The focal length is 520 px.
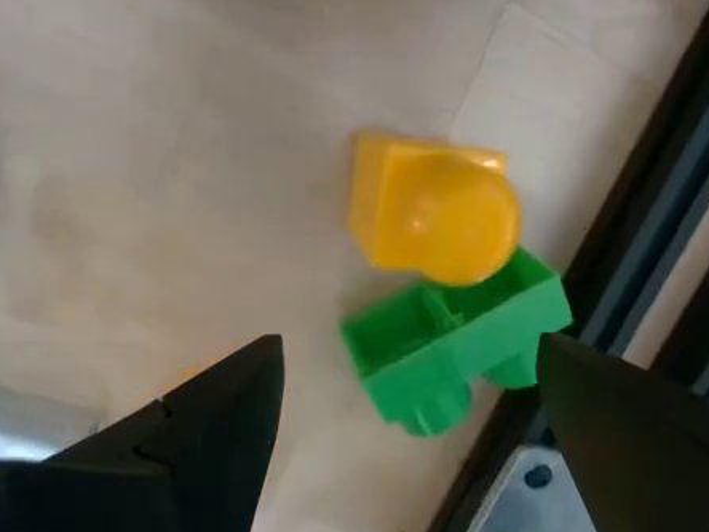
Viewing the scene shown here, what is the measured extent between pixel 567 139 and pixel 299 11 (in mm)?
92

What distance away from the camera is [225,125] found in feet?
0.476

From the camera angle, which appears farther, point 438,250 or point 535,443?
point 535,443

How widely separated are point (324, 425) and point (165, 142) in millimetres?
106

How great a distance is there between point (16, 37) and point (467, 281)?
12.8 centimetres

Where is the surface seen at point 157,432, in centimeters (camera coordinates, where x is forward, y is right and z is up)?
(6.4, -2.5, -2.1)

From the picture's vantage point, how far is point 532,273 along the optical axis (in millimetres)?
151

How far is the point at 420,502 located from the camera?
196 mm

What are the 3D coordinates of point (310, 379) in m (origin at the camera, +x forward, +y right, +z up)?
(0.173, -0.015, -0.038)

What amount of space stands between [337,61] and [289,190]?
0.039m

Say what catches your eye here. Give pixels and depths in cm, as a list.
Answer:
- yellow plastic block (431, 211): 11.6 cm
- green plastic block (454, 345): 14.5 cm

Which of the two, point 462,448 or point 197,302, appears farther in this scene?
point 462,448

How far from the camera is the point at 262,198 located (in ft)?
0.502

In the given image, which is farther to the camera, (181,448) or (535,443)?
(535,443)

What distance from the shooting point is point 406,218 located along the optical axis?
120 mm

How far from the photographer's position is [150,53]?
13.6 centimetres

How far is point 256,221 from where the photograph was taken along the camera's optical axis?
15.5 cm

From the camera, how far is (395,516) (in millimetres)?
196
